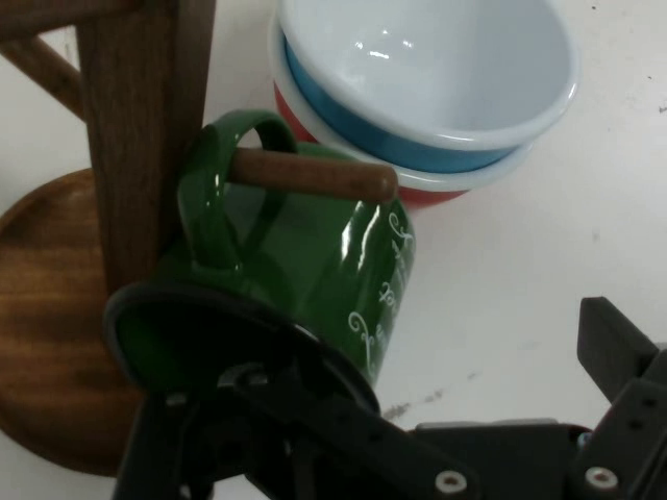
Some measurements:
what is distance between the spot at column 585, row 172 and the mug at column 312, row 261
I'd say 299 mm.
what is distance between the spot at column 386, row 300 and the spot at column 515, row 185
I'd say 229 mm.
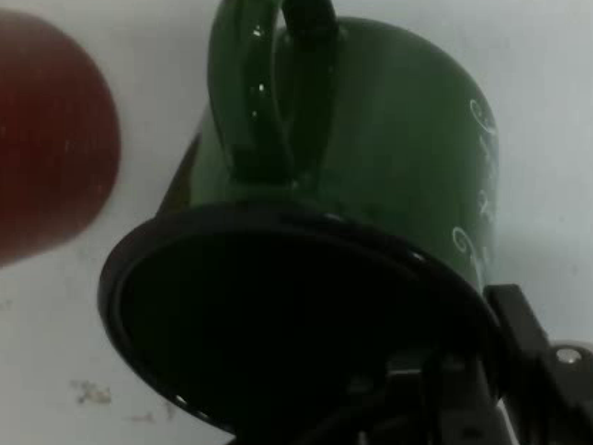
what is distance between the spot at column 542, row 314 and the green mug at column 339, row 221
I'd say 148 mm.
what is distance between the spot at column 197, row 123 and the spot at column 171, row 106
I'd say 10 mm.
